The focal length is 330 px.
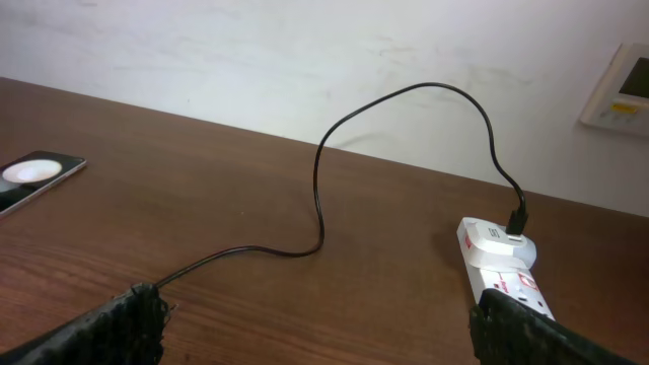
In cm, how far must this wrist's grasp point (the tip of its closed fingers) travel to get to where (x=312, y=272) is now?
25.3

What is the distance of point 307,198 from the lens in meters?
0.467

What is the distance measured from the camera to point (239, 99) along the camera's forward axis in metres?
0.626

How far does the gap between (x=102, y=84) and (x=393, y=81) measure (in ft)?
1.871

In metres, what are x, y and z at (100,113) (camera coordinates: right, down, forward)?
(-0.410, -0.127, 0.606)

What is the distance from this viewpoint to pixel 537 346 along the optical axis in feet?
0.226

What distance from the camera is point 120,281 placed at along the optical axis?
0.292 m

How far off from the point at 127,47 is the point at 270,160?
35.8 cm

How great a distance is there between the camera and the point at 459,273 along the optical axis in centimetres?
37.7

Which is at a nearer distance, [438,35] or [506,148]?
[438,35]

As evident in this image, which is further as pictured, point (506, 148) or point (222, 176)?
point (506, 148)

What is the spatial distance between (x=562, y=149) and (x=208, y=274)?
2.010ft

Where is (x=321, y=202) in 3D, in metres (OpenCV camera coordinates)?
(0.001, 0.029, 0.465)

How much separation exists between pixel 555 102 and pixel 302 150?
1.431 feet

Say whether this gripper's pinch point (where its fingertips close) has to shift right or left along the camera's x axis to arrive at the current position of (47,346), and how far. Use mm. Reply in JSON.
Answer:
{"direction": "left", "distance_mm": 49}

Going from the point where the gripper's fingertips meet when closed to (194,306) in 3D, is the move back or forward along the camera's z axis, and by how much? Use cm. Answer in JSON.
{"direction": "forward", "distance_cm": 18.7}

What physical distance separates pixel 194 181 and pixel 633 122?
2.261 feet

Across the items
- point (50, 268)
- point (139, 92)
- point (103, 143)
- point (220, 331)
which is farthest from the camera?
point (139, 92)

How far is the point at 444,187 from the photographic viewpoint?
0.575 m

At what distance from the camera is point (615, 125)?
533mm

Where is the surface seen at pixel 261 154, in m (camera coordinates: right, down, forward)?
(-0.104, -0.046, 0.565)

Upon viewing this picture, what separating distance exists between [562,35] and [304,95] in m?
0.419

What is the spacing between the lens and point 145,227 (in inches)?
14.12

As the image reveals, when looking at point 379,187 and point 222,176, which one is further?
point 379,187

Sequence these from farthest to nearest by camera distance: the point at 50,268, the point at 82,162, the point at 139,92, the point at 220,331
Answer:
the point at 139,92 > the point at 82,162 > the point at 50,268 > the point at 220,331

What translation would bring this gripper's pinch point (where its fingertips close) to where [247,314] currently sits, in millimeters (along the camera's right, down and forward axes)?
(-64, 81, 189)

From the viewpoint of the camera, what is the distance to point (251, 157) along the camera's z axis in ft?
1.811
